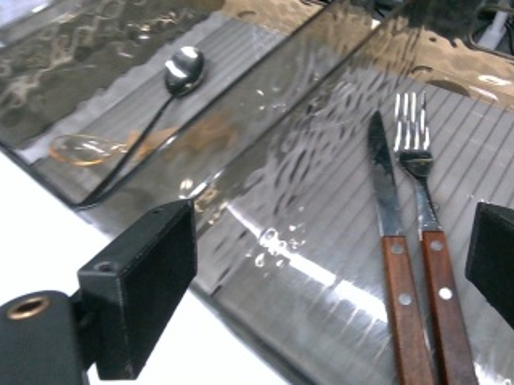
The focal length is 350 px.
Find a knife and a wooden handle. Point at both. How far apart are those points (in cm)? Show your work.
Knife: at (413, 368), depth: about 15.8 cm
Wooden handle: at (456, 366), depth: about 15.9 cm
Difference across the image: about 2.0 cm
Depth difference = 15.9 - 15.8 = 0.1 cm
Straight-line distance = sqrt(difference across the image^2 + depth difference^2) = sqrt(2.0^2 + 0.1^2) = 2.0 cm
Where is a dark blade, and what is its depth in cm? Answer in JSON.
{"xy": [378, 149], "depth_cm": 24.1}
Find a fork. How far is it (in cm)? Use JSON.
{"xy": [413, 156], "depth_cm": 23.6}
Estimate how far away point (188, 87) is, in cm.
29.3
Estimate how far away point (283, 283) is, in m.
0.198
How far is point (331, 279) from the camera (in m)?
0.197
